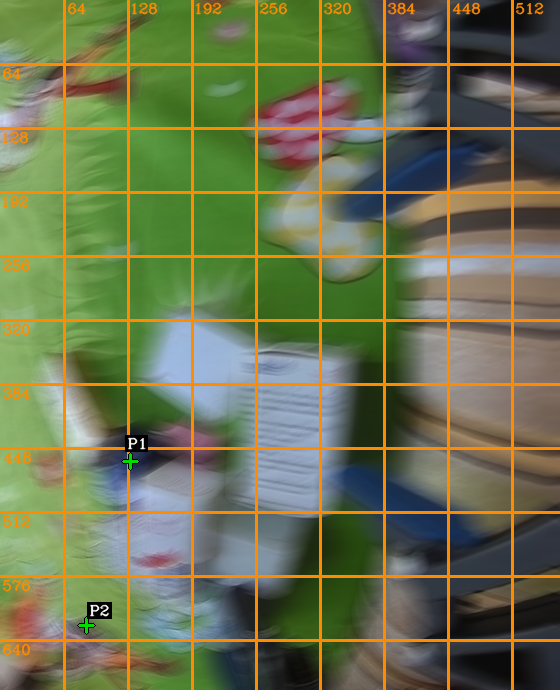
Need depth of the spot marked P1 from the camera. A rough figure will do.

Approximately 18 centimeters.

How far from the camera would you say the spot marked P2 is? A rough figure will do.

Approximately 26 centimeters.

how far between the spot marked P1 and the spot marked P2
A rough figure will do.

Approximately 30 centimeters.

